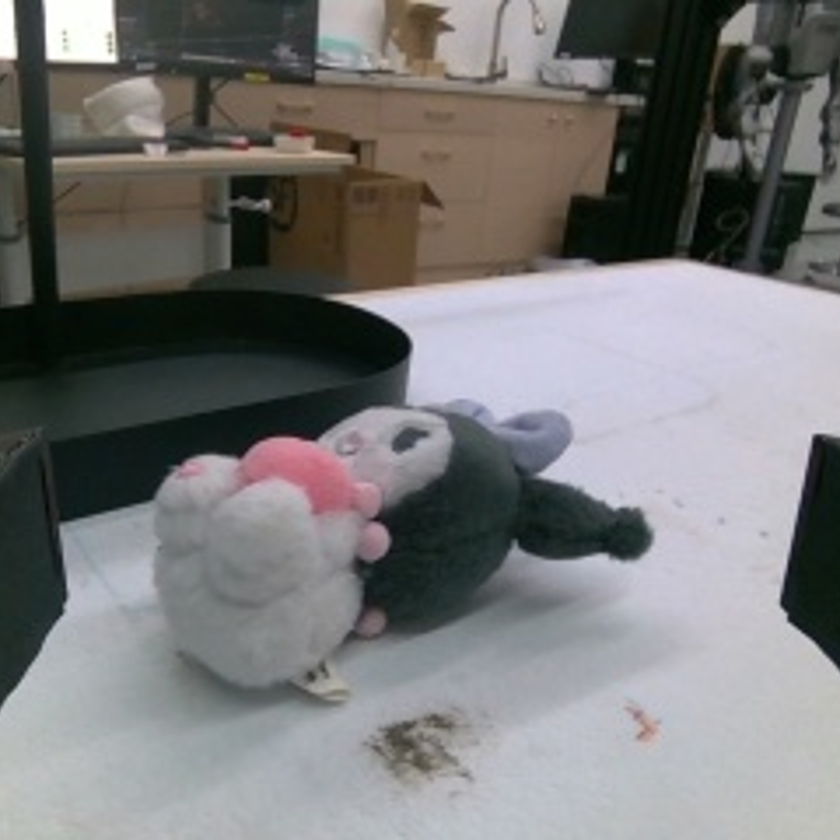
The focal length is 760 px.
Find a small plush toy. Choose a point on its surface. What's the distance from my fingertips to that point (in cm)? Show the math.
Where the fingertips would meet: pixel (411, 470), depth ≈ 11.4 cm
Small plush toy: pixel (267, 530), depth ≈ 16.7 cm
Ahead = object depth - fingertip depth = 16.7 - 11.4 = 5.3 cm
Right of the fingertips ≈ -2.7 cm
Down from the fingertips ≈ 1.7 cm
Straight-line distance = √(ahead² + right² + down²) = √(5.3² + (-2.7)² + 1.7²) = 6.2 cm
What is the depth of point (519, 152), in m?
3.113
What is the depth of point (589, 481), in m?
0.301
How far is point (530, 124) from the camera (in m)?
3.083
